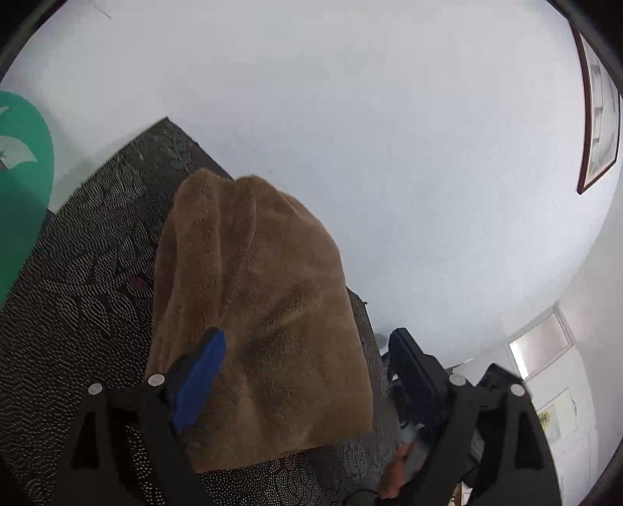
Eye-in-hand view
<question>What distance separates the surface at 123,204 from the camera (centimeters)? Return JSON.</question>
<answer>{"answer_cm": 18}</answer>
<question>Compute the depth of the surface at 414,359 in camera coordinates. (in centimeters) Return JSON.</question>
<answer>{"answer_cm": 8}</answer>
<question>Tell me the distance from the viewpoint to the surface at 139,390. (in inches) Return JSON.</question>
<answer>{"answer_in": 2}</answer>
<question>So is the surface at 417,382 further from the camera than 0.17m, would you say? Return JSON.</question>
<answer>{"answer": false}</answer>
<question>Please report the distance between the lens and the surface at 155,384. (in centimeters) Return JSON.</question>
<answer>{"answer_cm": 6}</answer>
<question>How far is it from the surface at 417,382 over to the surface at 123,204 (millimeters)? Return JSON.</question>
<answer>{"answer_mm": 270}</answer>
